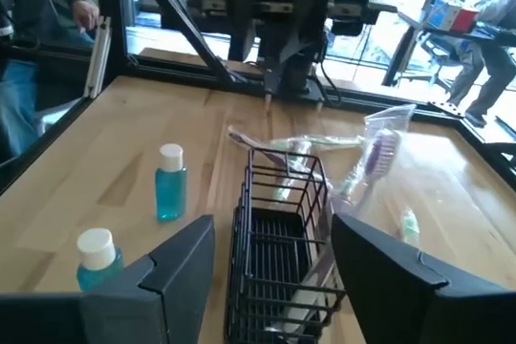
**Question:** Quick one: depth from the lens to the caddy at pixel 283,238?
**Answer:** roughly 0.331 m

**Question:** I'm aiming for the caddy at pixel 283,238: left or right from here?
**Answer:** right

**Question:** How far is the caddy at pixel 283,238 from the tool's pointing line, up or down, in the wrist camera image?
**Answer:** 0.128 m down

